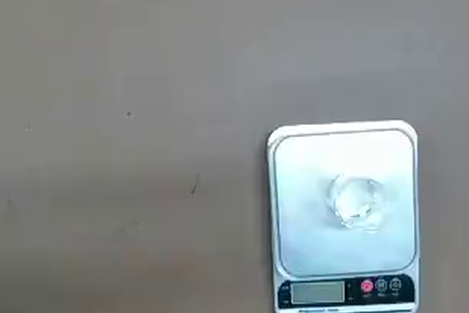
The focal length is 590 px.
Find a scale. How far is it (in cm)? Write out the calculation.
Location: (340, 178)
Endpoints: (271, 225), (417, 220)
Span in the image = sqrt((417 - 271)**2 + (225 - 220)**2) = 146 px
Actual span ~ 14.2 cm
Distance = focal length * actual span / span in the image = 590 * 14.2 / 146 = 57.4 cm
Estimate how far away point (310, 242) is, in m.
0.578
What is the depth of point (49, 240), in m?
0.611
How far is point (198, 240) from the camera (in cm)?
60.8
